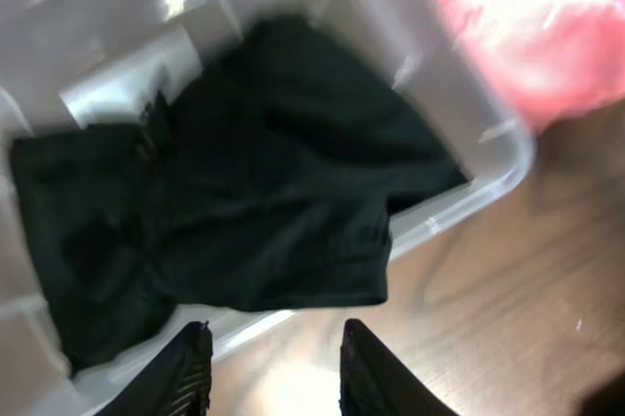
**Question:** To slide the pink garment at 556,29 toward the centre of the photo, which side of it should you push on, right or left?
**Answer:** Right

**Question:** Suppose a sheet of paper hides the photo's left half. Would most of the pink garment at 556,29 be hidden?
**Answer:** No

